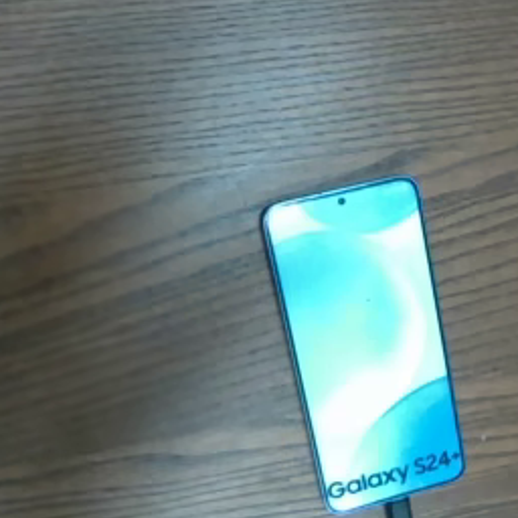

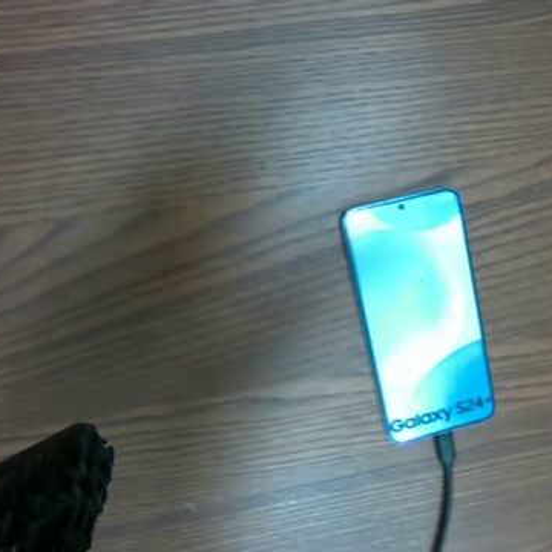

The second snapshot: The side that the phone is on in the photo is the right.
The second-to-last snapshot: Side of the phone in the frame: right.
